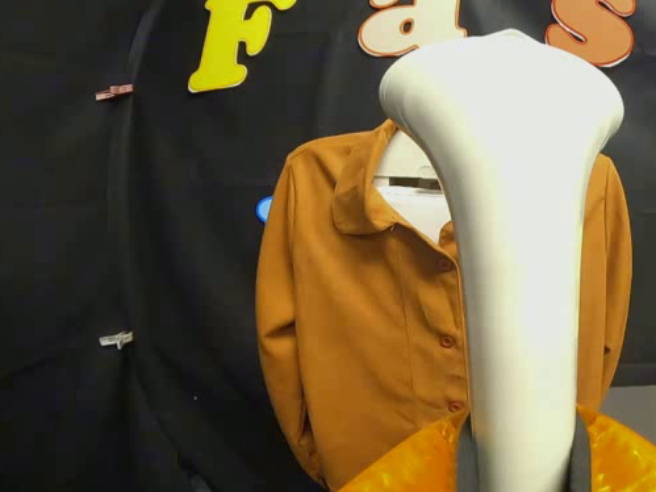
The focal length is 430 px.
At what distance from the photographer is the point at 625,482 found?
0.070 meters

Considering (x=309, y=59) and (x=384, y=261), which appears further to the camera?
(x=309, y=59)

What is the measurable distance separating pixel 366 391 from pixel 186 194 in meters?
0.719

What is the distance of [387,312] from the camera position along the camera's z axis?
467mm

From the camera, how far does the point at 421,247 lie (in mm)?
436

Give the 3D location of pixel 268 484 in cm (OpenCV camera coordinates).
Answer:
(-26.7, 76.6, 108.5)

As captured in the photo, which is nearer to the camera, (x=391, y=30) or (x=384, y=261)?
(x=384, y=261)

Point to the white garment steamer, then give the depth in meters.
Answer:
[509,263], 0.103 meters

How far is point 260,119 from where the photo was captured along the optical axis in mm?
918

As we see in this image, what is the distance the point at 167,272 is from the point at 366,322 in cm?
73.0

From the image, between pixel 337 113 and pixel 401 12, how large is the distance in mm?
288

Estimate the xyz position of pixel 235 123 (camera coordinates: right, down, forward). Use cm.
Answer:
(-23.1, -30.1, 93.9)

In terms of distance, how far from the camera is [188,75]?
98.7 cm

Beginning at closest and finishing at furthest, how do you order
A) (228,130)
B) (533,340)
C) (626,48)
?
1. (533,340)
2. (626,48)
3. (228,130)

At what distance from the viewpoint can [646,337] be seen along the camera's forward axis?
715mm

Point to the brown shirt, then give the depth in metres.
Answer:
(347,316), 0.479 metres

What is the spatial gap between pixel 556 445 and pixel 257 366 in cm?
96.4

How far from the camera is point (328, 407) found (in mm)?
492

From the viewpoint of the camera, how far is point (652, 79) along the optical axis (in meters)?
0.629
